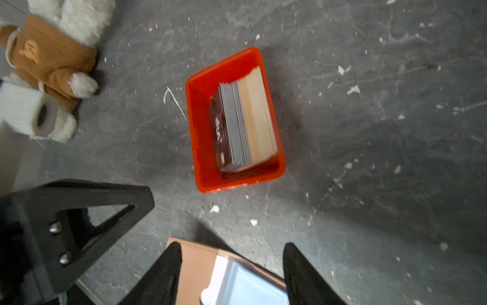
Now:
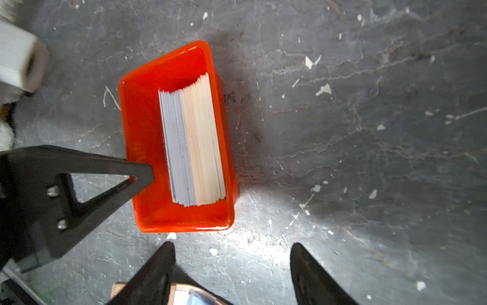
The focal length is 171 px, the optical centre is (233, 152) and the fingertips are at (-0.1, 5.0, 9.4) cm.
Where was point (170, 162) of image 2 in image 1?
[229, 133]
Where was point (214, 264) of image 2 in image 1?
[253, 234]
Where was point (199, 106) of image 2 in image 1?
[253, 90]
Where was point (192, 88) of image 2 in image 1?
[246, 78]
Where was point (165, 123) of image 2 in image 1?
[225, 104]
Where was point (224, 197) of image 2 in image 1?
[276, 152]
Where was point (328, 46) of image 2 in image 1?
[356, 59]
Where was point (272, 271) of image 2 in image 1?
[308, 238]
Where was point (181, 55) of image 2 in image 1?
[237, 58]
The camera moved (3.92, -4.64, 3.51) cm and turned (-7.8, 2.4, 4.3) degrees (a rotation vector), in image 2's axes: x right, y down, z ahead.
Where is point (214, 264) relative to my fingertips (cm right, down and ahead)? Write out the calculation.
Match in image 1: (253, 234)
Lens distortion: small
Without the rotation = (253, 234) rotated by (7.8, -2.4, -4.3) degrees = (250, 205)
Shift in y = 205 − 264 = -59 px
Pixels from centre = 205 − 152 = 53 px
Depth = (focal length × move down − pixels from centre × move ahead) ÷ shift = (171 × (-4.64) − 53 × 3.51) ÷ (-59) = (-793.44 − 186.03) ÷ (-59) = -979.47 ÷ (-59) = 16.6 cm
Right of the camera ≈ -1.8 cm
Down from the camera ≈ 10.2 cm
Offset = (right, down, depth) − fingertips = (-1.8, 10.2, 16.6) − (-0.1, 5.0, 9.4) = (-1.7, 5.2, 7.2) cm
Between the fingers? no
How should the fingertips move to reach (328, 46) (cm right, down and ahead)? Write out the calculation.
Match in image 1: (356, 59)
Lens distortion: small
Without the rotation = (356, 59) rotated by (7.8, -2.4, -4.3) degrees = (348, 20)
Shift in y = 20 − 46 = -26 px
Pixels from centre = 20 − 152 = -132 px
Depth = (focal length × move down − pixels from centre × move ahead) ÷ shift = (171 × (-4.64) − (-132) × 3.51) ÷ (-26) = (-793.44 − (-463.32)) ÷ (-26) = -330.12 ÷ (-26) = 12.7 cm
Right of the camera ≈ 7.1 cm
Down from the camera ≈ -7.4 cm
Offset = (right, down, depth) − fingertips = (7.1, -7.4, 12.7) − (-0.1, 5.0, 9.4) = (7.2, -12.4, 3.3) cm
Between the fingers? no
